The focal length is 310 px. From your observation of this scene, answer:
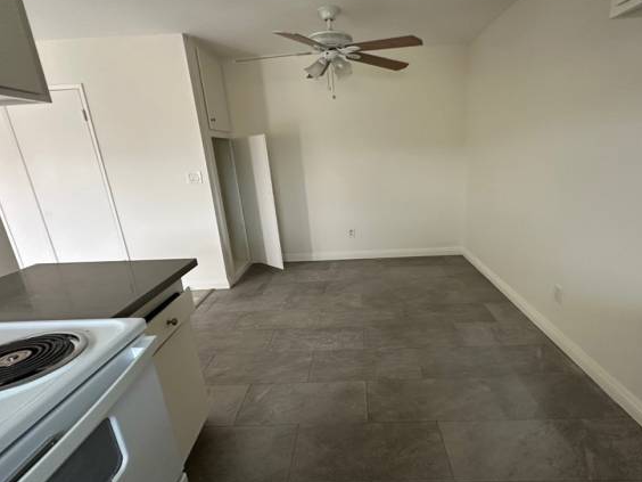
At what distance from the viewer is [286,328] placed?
279 cm

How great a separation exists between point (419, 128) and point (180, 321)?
349cm

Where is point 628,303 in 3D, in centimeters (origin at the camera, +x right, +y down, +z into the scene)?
(170, 34, 157)

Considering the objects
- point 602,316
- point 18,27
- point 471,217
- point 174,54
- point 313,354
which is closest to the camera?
point 18,27

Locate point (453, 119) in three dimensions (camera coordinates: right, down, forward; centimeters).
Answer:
(170, -155, 372)

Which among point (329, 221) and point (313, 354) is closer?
point (313, 354)

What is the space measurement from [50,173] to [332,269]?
3.24 meters

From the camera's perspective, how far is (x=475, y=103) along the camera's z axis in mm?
3390

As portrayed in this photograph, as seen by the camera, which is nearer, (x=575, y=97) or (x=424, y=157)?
(x=575, y=97)

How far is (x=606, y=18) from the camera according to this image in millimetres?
1547

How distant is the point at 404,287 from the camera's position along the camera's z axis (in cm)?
334

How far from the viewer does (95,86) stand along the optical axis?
3198 millimetres

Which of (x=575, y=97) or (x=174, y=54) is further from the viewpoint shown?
(x=174, y=54)

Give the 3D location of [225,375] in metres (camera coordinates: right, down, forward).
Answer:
(-0.64, 0.94, 2.27)

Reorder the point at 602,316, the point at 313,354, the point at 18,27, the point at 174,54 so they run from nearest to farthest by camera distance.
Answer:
the point at 18,27 → the point at 602,316 → the point at 313,354 → the point at 174,54

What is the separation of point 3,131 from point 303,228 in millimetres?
3294

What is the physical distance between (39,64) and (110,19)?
1720 millimetres

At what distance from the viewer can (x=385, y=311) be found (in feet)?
9.53

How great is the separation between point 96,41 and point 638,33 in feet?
13.7

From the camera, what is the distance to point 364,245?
170 inches

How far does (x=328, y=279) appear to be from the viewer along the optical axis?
3742 mm

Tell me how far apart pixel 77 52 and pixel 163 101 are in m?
0.87

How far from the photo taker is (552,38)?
6.59 ft
